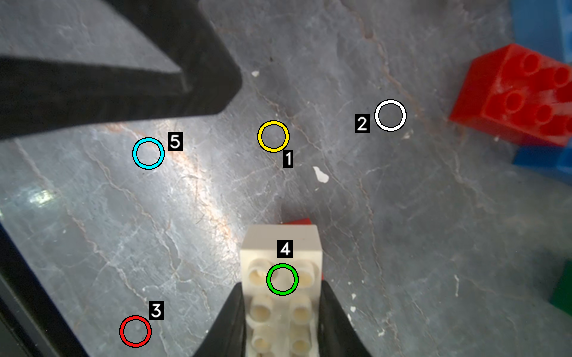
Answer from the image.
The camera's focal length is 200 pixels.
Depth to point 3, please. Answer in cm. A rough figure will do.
Somewhere near 13 centimeters.

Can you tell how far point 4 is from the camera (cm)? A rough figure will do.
About 8 centimeters from the camera.

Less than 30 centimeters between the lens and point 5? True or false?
True

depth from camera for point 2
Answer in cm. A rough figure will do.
Its depth is about 11 centimeters.

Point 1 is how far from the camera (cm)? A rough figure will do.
Its depth is about 11 centimeters.

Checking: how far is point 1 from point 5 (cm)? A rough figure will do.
Roughly 7 centimeters in a straight line.

